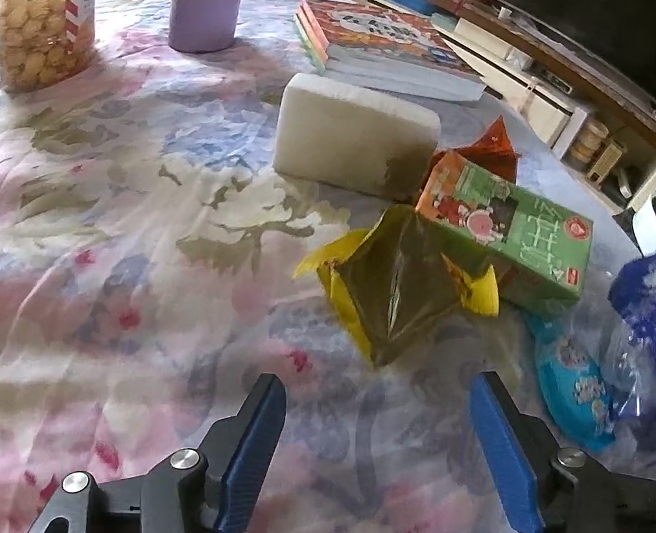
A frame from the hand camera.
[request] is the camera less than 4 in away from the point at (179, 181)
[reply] Nope
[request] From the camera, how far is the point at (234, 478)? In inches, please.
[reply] 2.9 in
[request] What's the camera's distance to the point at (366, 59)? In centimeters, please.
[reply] 32.3 cm
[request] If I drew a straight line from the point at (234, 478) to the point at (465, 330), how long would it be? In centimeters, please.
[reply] 14.4 cm
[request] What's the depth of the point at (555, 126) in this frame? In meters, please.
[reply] 1.160 m
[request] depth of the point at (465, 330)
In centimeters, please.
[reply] 19.0 cm
